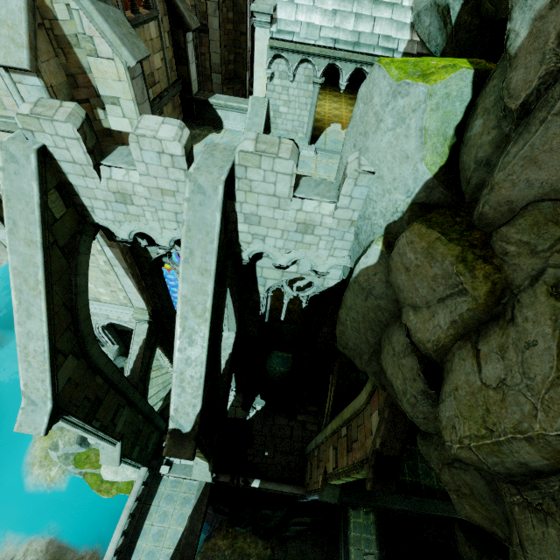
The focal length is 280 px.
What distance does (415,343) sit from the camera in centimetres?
548

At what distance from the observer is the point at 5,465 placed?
26594 millimetres

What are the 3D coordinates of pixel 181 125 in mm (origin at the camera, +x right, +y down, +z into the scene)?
(-2149, -3372, 6113)

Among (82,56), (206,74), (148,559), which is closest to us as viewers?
(82,56)

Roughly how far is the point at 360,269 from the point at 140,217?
19.8 feet

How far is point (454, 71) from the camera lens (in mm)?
4551

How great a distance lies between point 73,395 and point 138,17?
1124 cm

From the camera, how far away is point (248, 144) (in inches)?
234

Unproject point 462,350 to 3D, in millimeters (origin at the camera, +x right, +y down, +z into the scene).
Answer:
(3008, 1162, 4617)

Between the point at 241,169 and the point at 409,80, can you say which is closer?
the point at 409,80

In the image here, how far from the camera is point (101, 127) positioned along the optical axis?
308 inches

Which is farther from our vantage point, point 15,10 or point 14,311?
point 14,311

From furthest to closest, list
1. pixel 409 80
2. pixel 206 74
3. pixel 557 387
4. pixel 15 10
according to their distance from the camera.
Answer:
pixel 206 74
pixel 15 10
pixel 409 80
pixel 557 387

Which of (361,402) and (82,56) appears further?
(361,402)

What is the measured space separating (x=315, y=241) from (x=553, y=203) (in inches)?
185

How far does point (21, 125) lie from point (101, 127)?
2.02m

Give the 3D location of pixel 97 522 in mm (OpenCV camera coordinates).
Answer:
(-16096, 21422, 24703)

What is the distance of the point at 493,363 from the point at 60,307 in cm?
988

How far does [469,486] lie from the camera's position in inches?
194

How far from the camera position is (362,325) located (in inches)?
305

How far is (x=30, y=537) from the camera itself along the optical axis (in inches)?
924

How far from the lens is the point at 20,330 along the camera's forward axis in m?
7.35

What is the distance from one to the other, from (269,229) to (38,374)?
7458 millimetres
